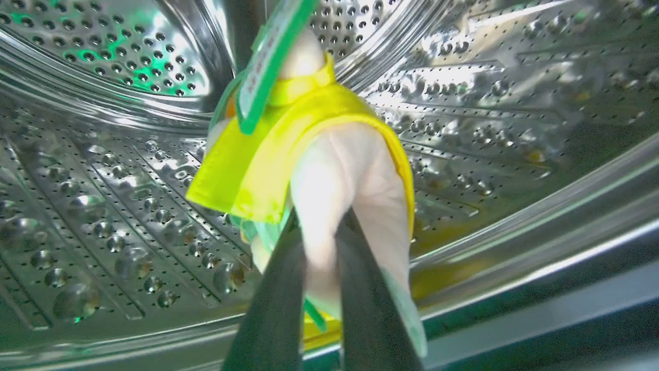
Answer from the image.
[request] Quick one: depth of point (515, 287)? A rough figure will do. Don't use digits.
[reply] Ten centimetres.
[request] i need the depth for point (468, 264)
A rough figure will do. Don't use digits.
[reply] Twelve centimetres.
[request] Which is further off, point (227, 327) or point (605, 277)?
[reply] Point (227, 327).
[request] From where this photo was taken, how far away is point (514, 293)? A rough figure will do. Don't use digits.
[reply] Ten centimetres.
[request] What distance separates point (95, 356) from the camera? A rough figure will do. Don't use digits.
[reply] Ten centimetres.
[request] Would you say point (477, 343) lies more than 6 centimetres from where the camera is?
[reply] Yes.
